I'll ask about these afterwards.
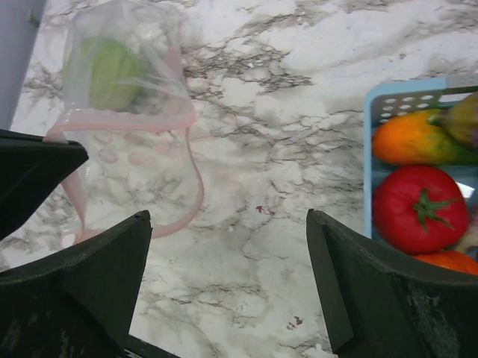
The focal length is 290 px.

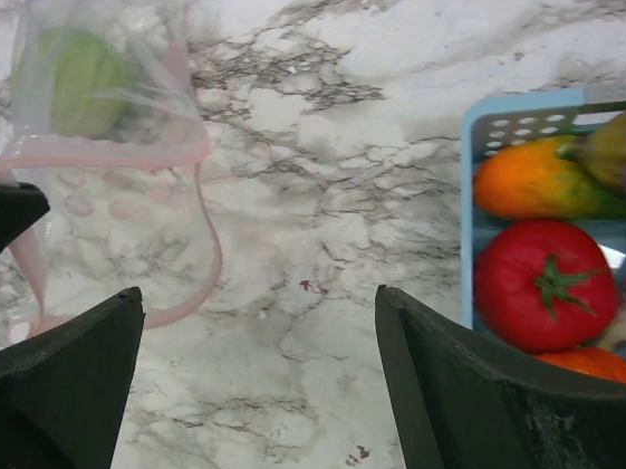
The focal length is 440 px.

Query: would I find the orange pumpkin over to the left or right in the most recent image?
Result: Right.
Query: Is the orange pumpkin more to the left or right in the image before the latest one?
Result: Right.
